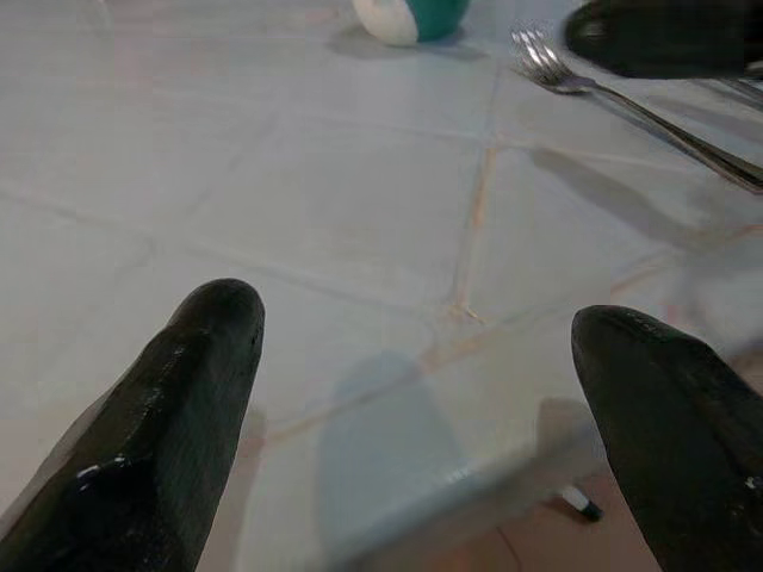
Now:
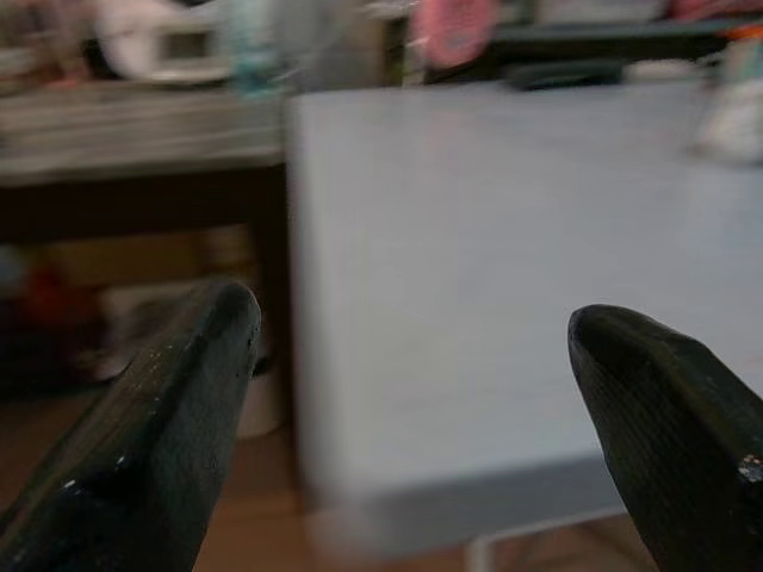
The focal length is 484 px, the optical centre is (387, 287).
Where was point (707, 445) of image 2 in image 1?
on the gripper
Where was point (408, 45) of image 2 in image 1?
out of view
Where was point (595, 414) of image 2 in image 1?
on the gripper
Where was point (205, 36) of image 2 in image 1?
out of view
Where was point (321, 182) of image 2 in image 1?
out of view
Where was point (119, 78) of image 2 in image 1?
out of view
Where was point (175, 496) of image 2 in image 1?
on the gripper
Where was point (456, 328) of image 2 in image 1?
out of view
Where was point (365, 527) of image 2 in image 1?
out of view
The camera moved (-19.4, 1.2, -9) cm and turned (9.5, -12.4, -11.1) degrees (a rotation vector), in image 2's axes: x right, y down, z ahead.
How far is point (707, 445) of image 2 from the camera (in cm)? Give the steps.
In image 1: it moves with the camera, so can't triangulate
Estimated depth ~ 6.2 cm
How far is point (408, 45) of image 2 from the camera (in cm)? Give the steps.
In image 1: out of view, so can't triangulate
Estimated depth ~ 78.6 cm
